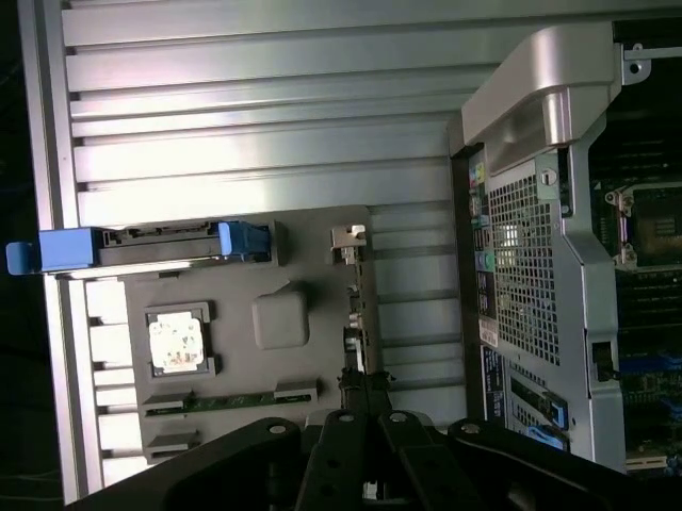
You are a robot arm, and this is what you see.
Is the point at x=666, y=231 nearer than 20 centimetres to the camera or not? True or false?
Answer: False.
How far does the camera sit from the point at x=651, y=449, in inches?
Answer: 14.1 inches.
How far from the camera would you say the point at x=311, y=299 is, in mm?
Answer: 370 millimetres.
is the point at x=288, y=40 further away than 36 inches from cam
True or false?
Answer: False.
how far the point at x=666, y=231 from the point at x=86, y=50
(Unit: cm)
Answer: 53.8 centimetres.
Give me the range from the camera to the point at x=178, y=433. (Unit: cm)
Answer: 36.4 centimetres.
